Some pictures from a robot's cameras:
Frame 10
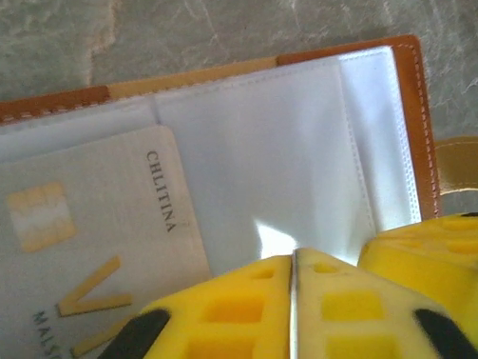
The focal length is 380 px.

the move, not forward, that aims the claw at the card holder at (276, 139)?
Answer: left 5 millimeters / up 29 millimeters
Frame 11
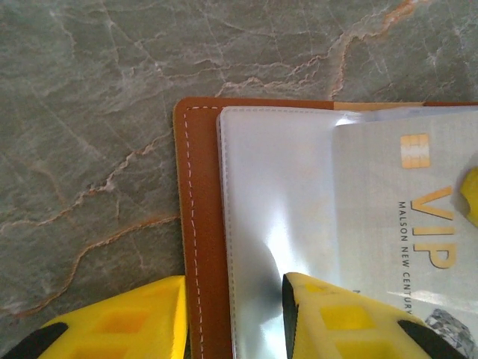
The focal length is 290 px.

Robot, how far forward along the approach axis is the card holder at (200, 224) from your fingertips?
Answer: about 6 millimeters
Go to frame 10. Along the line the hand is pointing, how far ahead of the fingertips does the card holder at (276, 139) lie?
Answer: about 15 millimeters
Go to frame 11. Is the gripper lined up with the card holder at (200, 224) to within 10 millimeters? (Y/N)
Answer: N
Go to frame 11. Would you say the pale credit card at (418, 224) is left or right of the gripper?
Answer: right
